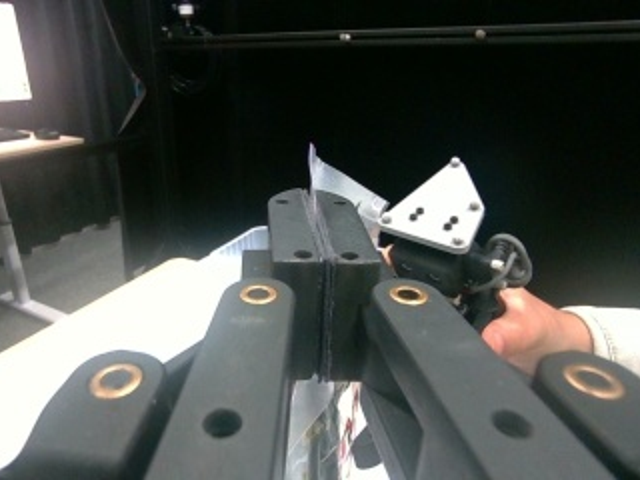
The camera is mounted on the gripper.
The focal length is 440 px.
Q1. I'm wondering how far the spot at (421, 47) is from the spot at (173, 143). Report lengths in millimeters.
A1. About 785 mm.

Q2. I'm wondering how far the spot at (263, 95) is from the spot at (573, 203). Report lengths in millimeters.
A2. About 851 mm.

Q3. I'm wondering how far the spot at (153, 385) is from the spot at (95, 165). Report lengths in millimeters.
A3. About 2864 mm.

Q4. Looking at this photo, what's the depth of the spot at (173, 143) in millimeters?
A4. About 1358 mm.

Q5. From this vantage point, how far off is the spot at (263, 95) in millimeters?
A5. About 1270 mm.

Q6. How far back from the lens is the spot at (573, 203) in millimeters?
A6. About 1055 mm.

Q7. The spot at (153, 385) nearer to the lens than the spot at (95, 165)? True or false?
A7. True.

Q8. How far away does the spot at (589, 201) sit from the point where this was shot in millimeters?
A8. About 1043 mm.

